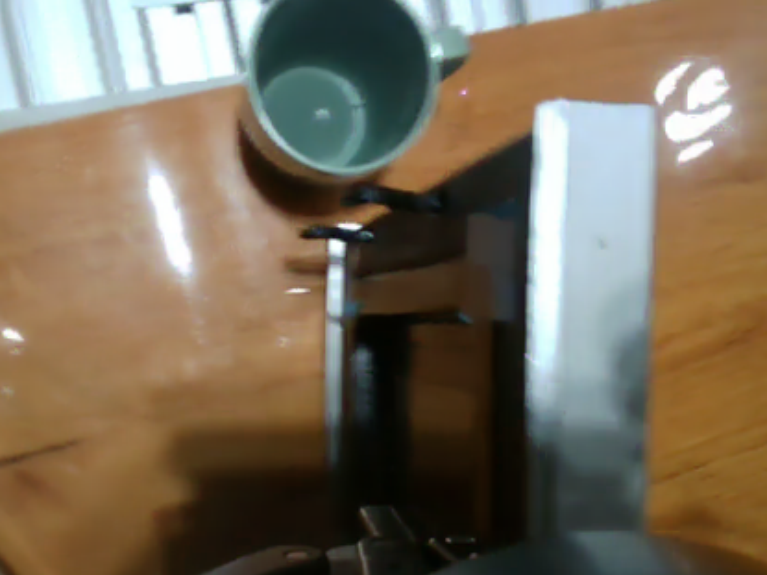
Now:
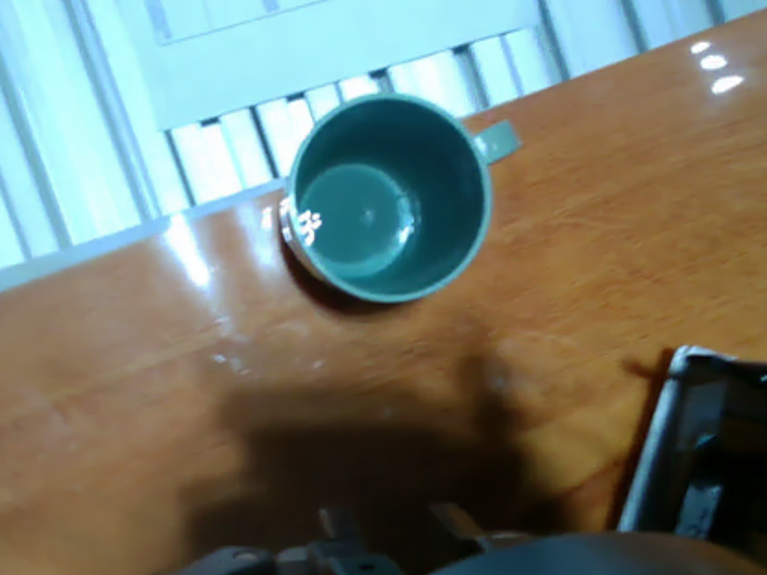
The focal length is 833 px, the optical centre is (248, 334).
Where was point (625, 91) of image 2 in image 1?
[577, 42]
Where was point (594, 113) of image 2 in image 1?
[546, 58]
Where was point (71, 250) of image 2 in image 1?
[32, 110]
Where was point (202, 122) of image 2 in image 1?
[177, 8]
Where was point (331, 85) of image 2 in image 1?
out of view
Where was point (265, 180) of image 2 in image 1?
[230, 72]
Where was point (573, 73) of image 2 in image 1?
[530, 18]
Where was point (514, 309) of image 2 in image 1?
hidden
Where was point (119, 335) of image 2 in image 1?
[69, 201]
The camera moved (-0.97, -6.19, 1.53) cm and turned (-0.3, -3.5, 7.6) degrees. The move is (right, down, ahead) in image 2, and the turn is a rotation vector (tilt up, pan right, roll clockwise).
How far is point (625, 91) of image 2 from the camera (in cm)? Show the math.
Match in image 1: (577, 42)
Lens distortion: small
Corrected for the turn = (577, 42) rotated by (0.3, 3.5, -7.6) degrees = (594, -16)
Parallax in y = -16 - 91 = -107 px
Pixels from centre = -16 - 334 = -350 px
Depth = (focal length × move down - pixels from centre × move ahead) / parallax = (833 × (-6.19) - (-350) × 1.53) / (-107) = (-5156.27 - (-535.5)) / (-107) = -4620.77 / (-107) = 43.2 cm
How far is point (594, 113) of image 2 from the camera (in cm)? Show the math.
Match in image 1: (546, 58)
Lens distortion: small
Corrected for the turn = (546, 58) rotated by (0.3, 3.5, -7.6) degrees = (564, 5)
Parallax in y = 5 - 113 = -108 px
Pixels from centre = 5 - 334 = -329 px
Depth = (focal length × move down - pixels from centre × move ahead) / parallax = (833 × (-6.19) - (-329) × 1.53) / (-108) = (-5156.27 - (-503.37)) / (-108) = -4652.9 / (-108) = 43.1 cm
